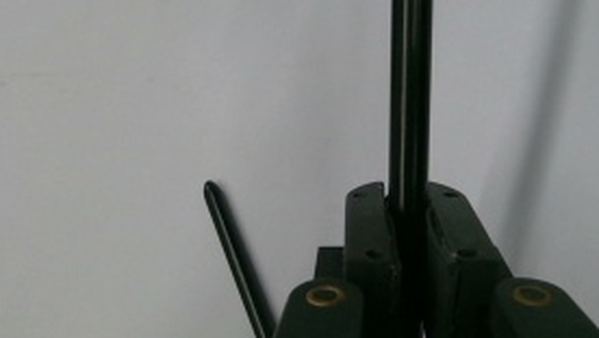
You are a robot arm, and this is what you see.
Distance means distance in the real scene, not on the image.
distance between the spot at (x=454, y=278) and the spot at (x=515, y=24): 11.9 centimetres
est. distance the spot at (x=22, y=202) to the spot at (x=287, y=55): 16.5 centimetres
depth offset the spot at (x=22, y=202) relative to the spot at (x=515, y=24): 10.9 centimetres
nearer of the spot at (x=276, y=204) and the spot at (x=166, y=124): The spot at (x=276, y=204)
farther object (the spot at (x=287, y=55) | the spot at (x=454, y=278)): The spot at (x=287, y=55)
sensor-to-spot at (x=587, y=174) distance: 13.0 centimetres
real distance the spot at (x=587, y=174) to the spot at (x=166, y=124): 17.3 centimetres
